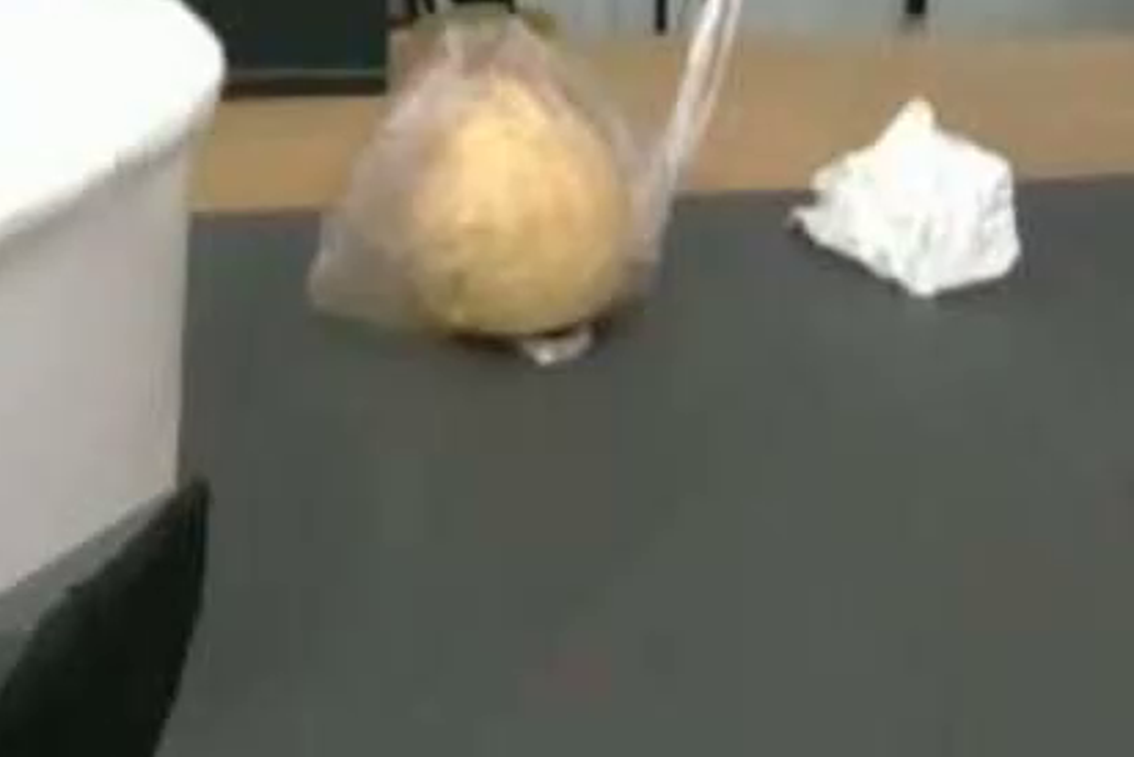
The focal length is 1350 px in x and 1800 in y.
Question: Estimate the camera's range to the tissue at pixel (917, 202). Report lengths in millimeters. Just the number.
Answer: 488

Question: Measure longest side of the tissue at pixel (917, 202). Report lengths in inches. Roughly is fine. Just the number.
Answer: 3

